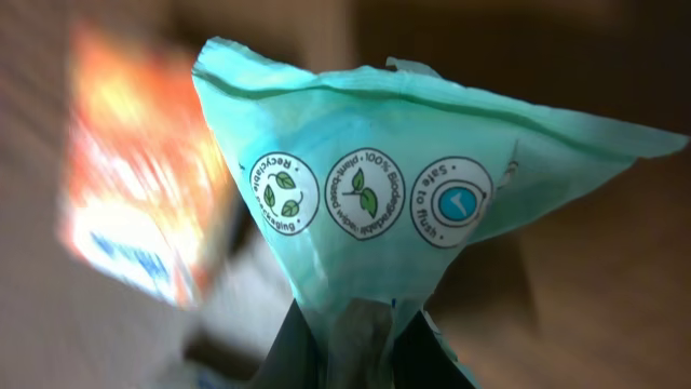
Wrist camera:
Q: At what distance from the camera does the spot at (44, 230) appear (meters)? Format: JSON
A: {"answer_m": 0.153}
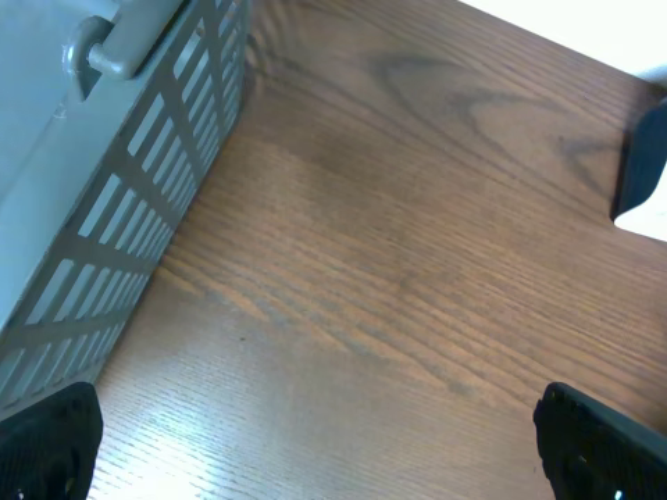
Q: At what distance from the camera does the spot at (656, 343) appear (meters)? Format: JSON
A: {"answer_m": 0.420}
